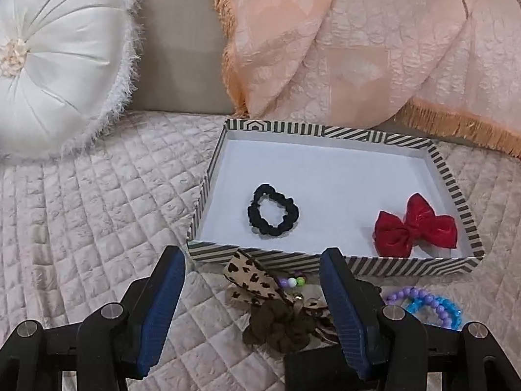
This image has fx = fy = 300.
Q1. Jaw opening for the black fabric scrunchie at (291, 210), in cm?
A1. I'd estimate 5.7 centimeters.

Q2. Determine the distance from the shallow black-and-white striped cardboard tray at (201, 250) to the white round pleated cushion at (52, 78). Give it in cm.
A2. approx 35.6 centimeters

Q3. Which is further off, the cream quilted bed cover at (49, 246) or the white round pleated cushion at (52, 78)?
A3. The white round pleated cushion is farther.

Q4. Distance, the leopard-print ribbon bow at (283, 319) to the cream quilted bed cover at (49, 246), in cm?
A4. My estimate is 29.4 centimeters.

